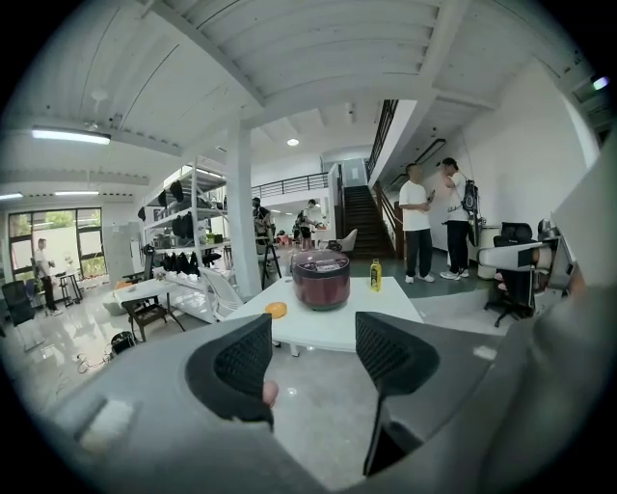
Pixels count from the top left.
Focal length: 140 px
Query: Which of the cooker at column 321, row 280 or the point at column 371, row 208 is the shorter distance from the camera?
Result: the cooker at column 321, row 280
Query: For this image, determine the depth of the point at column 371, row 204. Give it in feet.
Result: I'd say 16.3 feet.
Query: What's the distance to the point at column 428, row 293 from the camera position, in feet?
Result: Looks like 4.5 feet.
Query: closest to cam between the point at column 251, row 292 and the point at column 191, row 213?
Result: Should be the point at column 191, row 213.
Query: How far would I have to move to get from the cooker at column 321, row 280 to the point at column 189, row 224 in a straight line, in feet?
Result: Roughly 4.8 feet in a straight line.
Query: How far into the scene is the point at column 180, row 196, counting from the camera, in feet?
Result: It's roughly 4.2 feet from the lens.
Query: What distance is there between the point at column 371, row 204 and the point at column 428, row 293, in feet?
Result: ~13.9 feet
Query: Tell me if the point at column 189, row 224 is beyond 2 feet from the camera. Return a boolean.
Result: true
